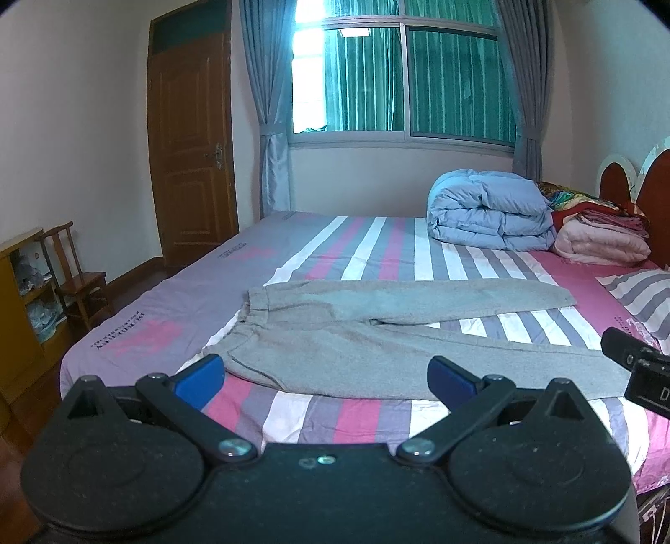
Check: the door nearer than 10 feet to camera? yes
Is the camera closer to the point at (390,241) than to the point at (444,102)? yes
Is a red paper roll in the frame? no
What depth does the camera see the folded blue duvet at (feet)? 3.6 feet
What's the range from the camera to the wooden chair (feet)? 4.9 feet
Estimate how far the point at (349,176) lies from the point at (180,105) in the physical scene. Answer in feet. 4.8 feet
